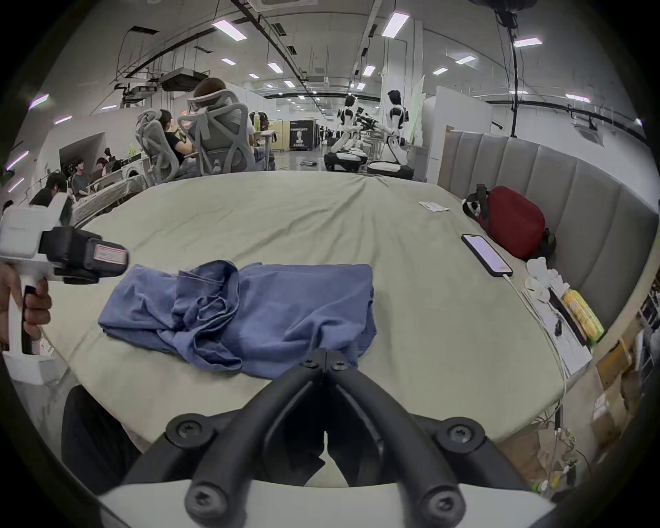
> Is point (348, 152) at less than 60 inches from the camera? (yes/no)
no
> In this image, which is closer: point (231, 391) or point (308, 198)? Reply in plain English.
Comparing how far point (231, 391) and point (308, 198) are from the camera, the nearer is point (231, 391).
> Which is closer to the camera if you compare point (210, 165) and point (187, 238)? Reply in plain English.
Of point (210, 165) and point (187, 238), nearest the camera position is point (187, 238).
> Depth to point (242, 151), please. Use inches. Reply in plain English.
The range from the camera to point (242, 151) is 43.9 inches.
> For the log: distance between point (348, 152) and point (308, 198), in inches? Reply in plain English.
The actual distance between point (348, 152) and point (308, 198) is close to 141.8 inches.
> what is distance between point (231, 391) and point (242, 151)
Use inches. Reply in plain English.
distance from point (231, 391) to point (242, 151) is roughly 55.8 inches
